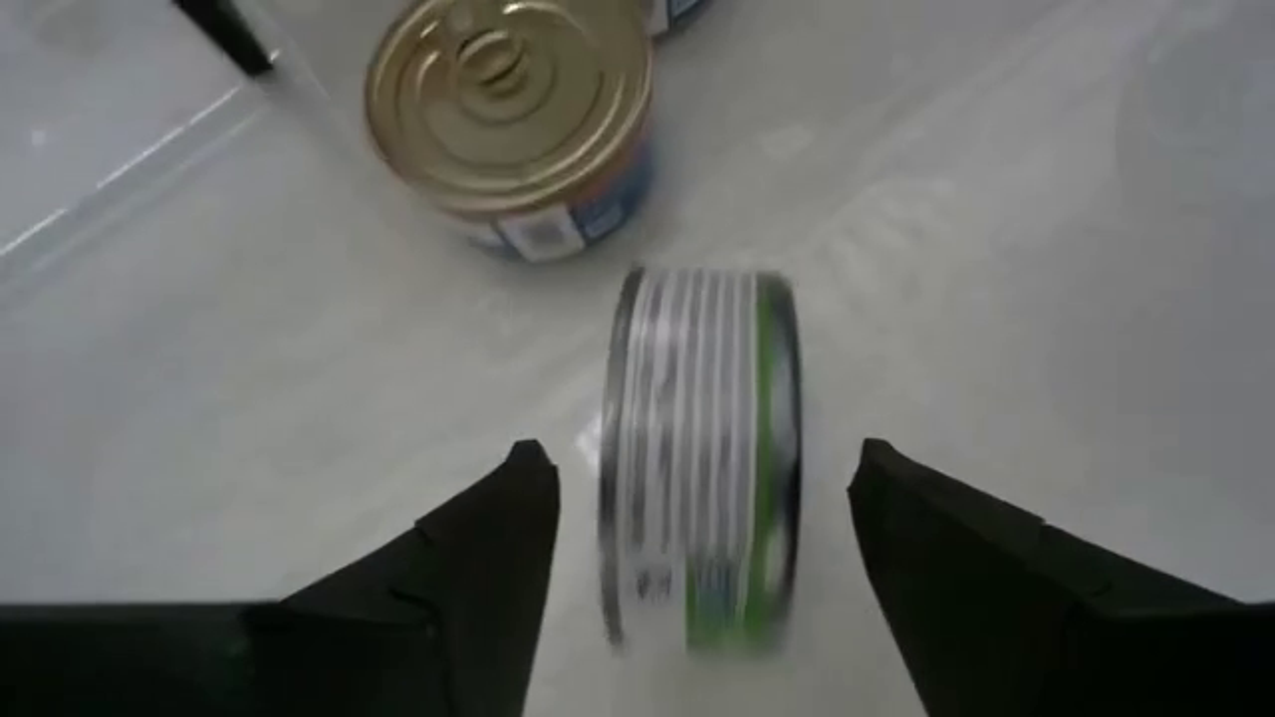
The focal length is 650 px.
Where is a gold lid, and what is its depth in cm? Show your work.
Location: (507, 78)
Edge pixels: (367, 106), (646, 106)
Size in the image = 646 - 367 = 279 px
Real size ≈ 8.2 cm
Distance from the camera = focal length · real size / size in the image = 650 · 8.2 / 279 = 19.1 cm
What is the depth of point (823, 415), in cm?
19.4
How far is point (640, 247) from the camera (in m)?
0.215
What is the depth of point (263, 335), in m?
0.225
